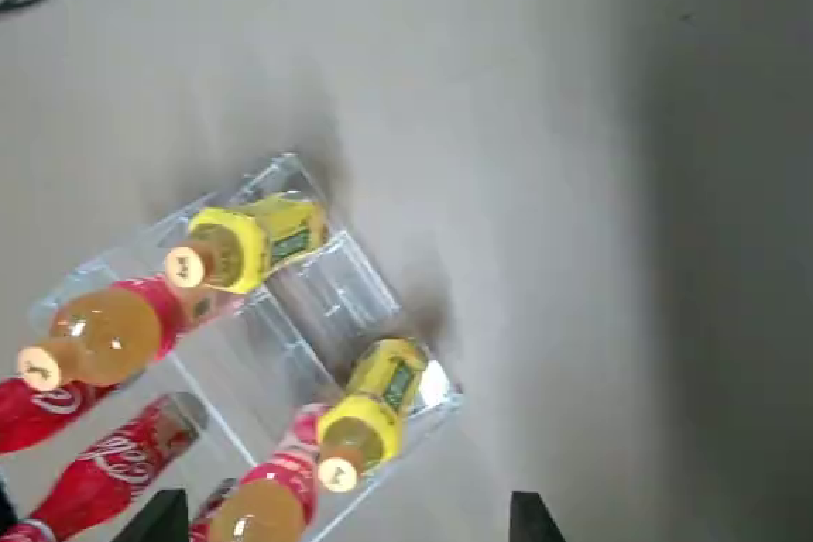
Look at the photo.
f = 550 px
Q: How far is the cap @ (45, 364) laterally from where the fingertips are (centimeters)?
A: left: 19.6cm
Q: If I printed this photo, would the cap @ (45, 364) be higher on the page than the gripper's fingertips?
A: yes
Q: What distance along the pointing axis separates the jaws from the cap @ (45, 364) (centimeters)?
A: about 16.8cm
